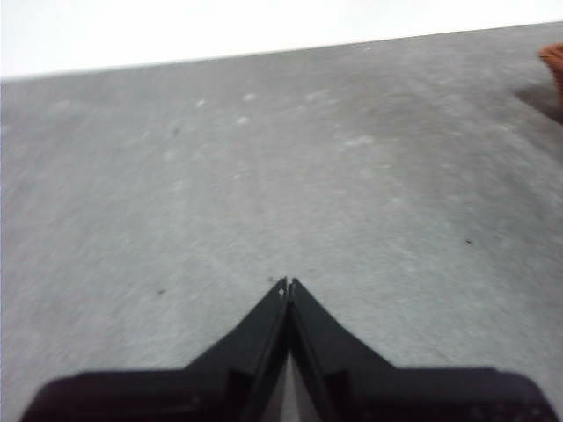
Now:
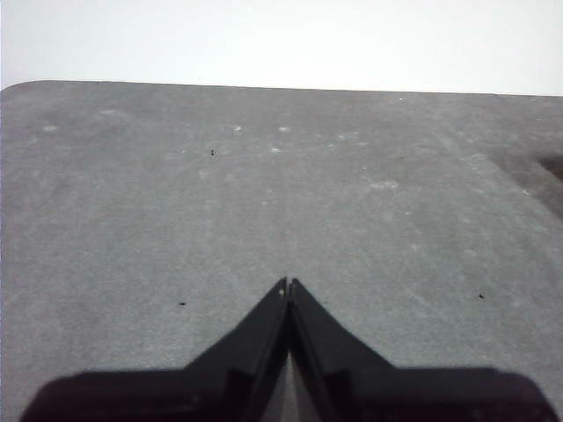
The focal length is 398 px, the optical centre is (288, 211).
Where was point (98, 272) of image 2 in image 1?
[69, 272]
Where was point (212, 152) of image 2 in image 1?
[176, 131]
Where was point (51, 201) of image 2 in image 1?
[11, 205]
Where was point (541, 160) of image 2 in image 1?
[516, 93]
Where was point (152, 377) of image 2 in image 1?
on the gripper
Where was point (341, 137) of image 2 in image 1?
[310, 97]
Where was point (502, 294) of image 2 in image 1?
[489, 234]
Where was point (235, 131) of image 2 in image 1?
[198, 106]
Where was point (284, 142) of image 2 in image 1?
[250, 111]
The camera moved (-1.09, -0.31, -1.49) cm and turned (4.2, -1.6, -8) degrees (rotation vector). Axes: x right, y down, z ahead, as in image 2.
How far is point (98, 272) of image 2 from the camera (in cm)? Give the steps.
Match in image 1: (69, 272)
Lens distortion: small
With the camera's turn undone = (69, 272) rotated by (-4.2, 1.6, 8) degrees = (73, 271)
Disparity in x = 73 - 98 = -25 px
Pixels from centre = 73 - 288 = -215 px
Depth = (focal length * move right - pixels from centre * move ahead) / disparity = (398 * (-1.09) - (-215) * (-1.49)) / (-25) = (-433.82 - 320.35) / (-25) = -754.17 / (-25) = 30.2 cm
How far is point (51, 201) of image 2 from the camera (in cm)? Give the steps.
Match in image 1: (11, 205)
Lens distortion: small
With the camera's turn undone = (11, 205) rotated by (-4.2, 1.6, 8) degrees = (29, 197)
Disparity in x = 29 - 51 = -22 px
Pixels from centre = 29 - 288 = -259 px
Depth = (focal length * move right - pixels from centre * move ahead) / disparity = (398 * (-1.09) - (-259) * (-1.49)) / (-22) = (-433.82 - 385.91) / (-22) = -819.73 / (-22) = 37.3 cm
